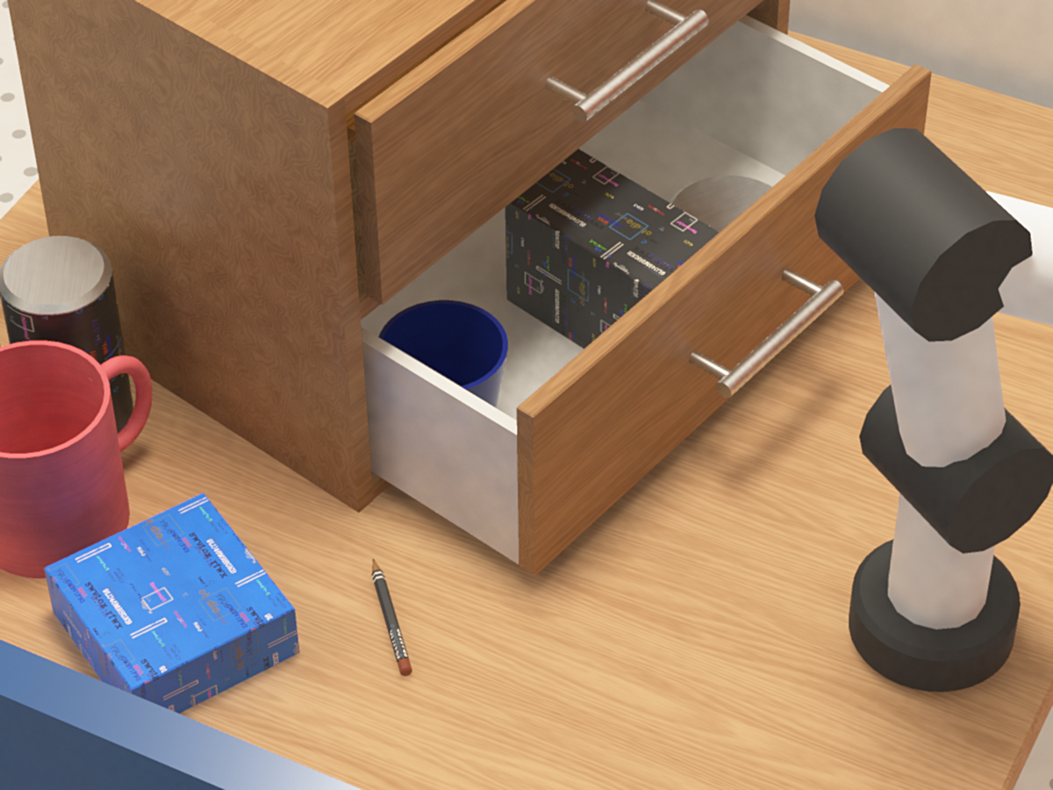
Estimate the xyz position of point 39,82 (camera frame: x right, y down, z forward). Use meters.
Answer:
(-0.281, -0.180, 1.604)

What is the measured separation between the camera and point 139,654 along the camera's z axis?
1519 mm

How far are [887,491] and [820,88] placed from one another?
10.75 inches

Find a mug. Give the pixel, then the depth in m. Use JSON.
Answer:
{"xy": [72, 475], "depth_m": 1.559}

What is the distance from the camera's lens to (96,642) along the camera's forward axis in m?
1.53

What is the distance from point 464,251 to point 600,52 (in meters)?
0.23

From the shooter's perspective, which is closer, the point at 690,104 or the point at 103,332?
the point at 103,332

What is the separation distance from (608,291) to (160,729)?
0.77 metres

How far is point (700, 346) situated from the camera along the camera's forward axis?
1.62 metres

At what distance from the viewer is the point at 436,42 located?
4.834 ft

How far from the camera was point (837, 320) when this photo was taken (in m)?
1.75

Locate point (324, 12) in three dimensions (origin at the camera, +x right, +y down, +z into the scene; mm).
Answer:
(-107, -203, 1477)

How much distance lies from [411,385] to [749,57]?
368 mm

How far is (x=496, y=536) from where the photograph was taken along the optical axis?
159.7cm

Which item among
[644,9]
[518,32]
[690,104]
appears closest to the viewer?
[518,32]

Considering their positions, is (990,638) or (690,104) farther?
(690,104)

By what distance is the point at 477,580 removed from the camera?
5.271ft

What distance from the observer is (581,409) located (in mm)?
1536
